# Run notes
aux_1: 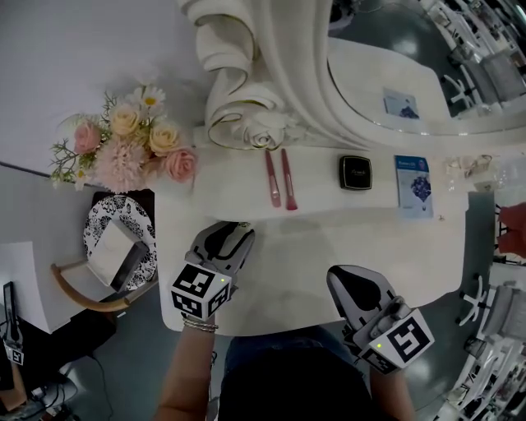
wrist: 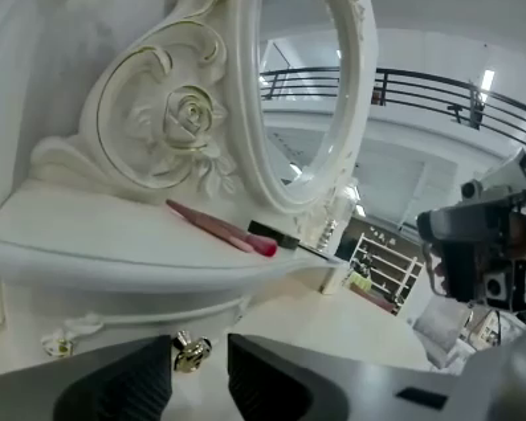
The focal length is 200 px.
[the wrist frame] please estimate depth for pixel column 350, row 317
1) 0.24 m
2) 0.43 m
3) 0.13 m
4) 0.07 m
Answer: 2) 0.43 m
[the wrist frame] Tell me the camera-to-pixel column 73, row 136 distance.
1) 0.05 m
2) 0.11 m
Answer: 2) 0.11 m
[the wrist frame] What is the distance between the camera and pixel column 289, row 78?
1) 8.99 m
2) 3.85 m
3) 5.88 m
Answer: 2) 3.85 m
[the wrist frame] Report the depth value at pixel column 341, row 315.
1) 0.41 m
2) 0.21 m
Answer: 1) 0.41 m
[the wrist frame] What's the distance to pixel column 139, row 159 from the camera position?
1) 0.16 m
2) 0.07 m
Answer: 1) 0.16 m
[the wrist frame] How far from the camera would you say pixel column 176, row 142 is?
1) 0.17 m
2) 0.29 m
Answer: 1) 0.17 m
